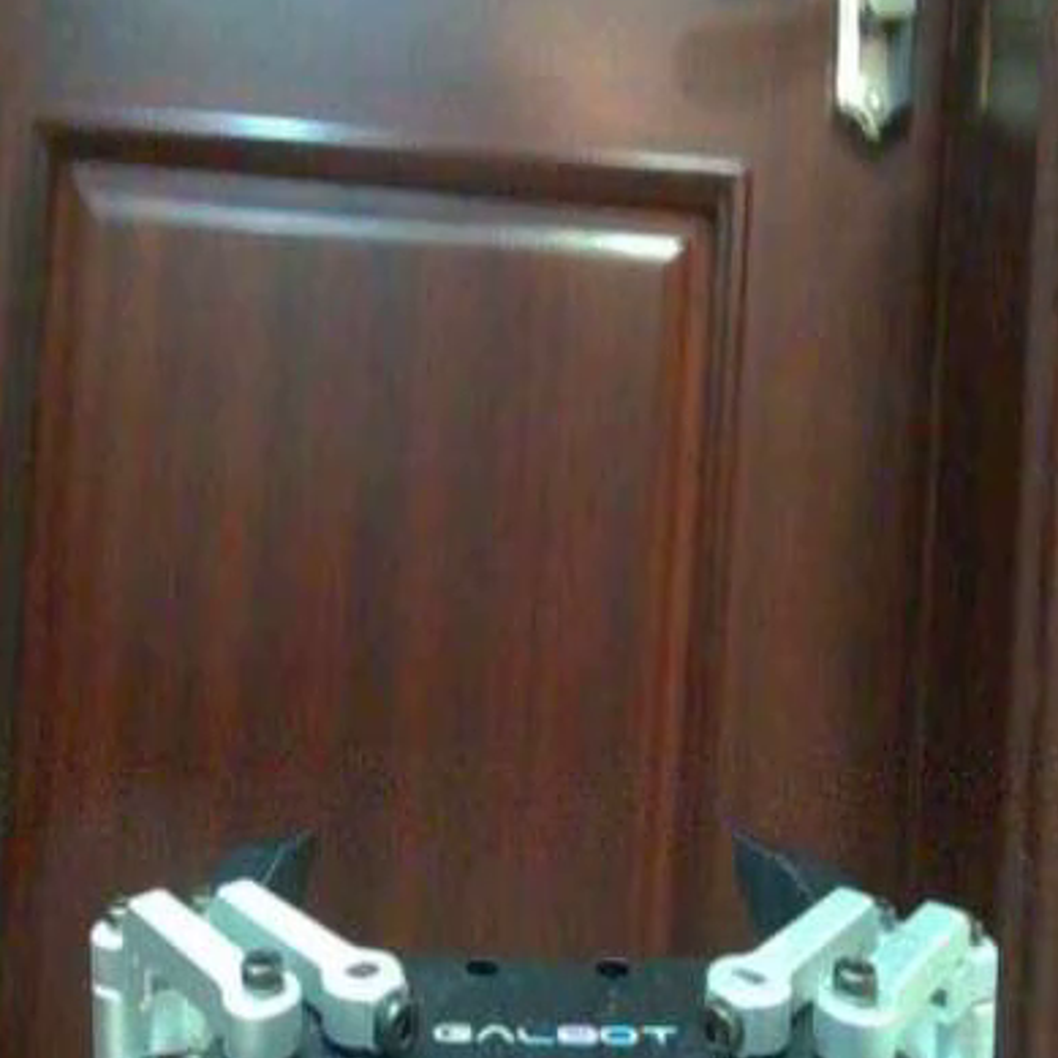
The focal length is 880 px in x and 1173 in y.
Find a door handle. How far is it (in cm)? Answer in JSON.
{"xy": [860, 80], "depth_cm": 52.8}
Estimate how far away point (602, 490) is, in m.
0.545
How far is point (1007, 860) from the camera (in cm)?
42.9
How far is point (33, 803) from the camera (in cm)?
55.8
